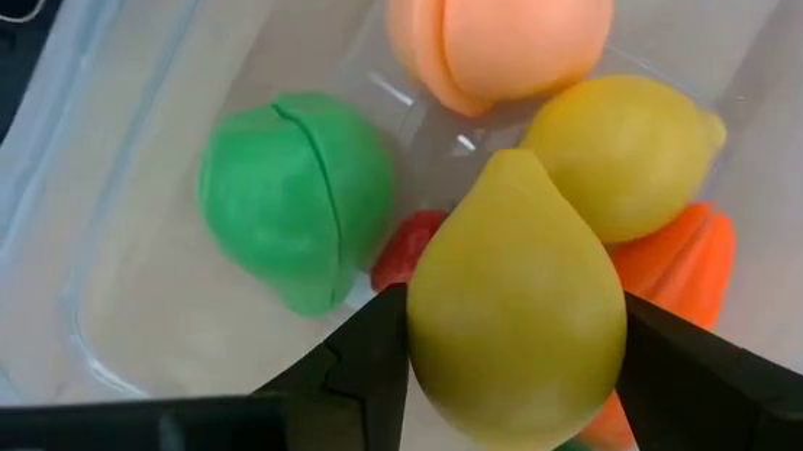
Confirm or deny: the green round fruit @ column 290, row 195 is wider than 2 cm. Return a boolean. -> True
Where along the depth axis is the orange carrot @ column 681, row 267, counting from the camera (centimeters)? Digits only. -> 10.8
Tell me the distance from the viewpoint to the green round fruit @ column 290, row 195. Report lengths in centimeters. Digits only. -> 10.4
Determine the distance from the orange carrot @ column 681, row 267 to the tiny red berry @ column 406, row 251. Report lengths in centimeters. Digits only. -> 6.6
